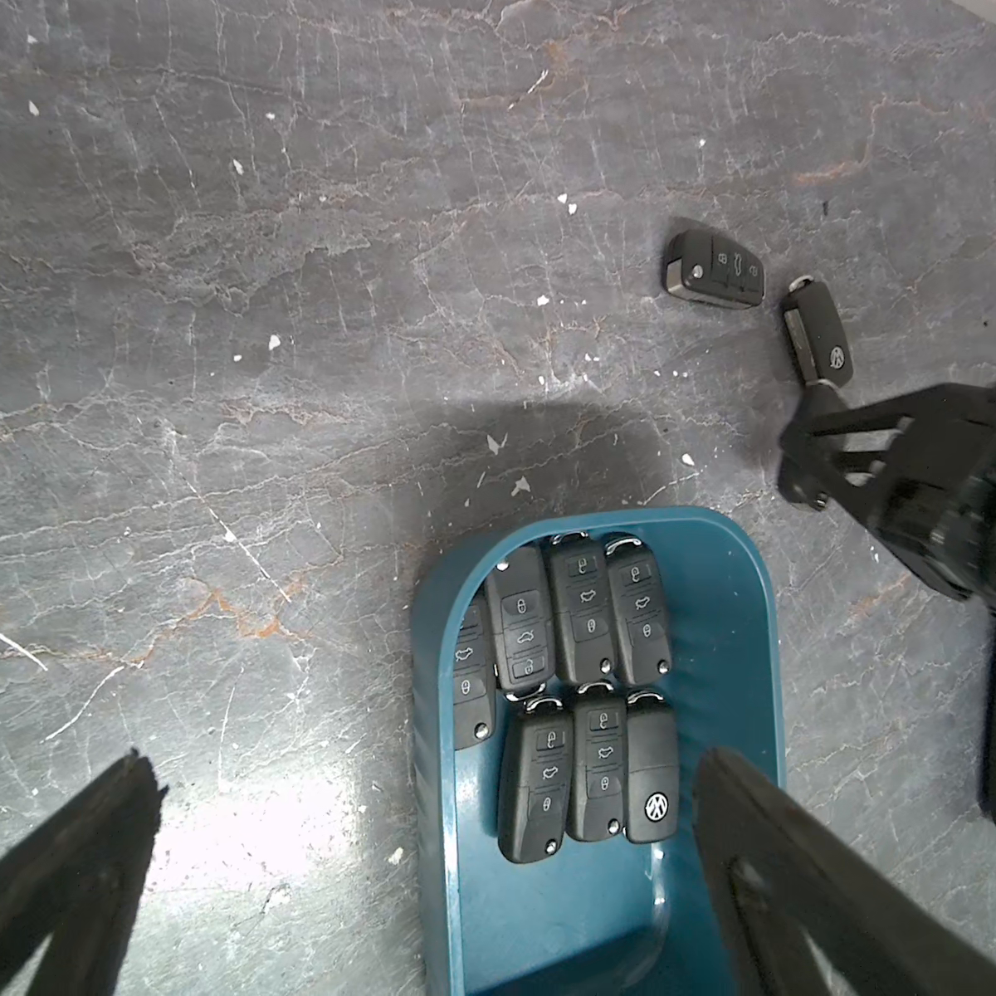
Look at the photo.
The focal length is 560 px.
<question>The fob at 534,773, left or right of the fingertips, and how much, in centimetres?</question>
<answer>Right 5.0 cm</answer>
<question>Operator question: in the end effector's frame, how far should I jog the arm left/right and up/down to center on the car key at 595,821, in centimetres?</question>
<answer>Right 8.2 cm / down 17.0 cm</answer>
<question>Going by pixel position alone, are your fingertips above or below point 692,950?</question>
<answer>Above</answer>
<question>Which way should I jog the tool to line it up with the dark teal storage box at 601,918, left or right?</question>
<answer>Right</answer>
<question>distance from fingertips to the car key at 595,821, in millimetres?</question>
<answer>217 mm</answer>
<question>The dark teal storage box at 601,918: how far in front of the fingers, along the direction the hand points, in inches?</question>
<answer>3.8 in</answer>
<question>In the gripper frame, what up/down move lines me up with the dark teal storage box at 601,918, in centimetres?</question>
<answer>Down 23.0 cm</answer>
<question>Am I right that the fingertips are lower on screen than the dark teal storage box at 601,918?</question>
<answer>No</answer>
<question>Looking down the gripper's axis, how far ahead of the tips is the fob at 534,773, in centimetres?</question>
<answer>10.8 cm</answer>
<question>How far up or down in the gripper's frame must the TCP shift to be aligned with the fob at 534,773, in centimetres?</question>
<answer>Down 13.9 cm</answer>
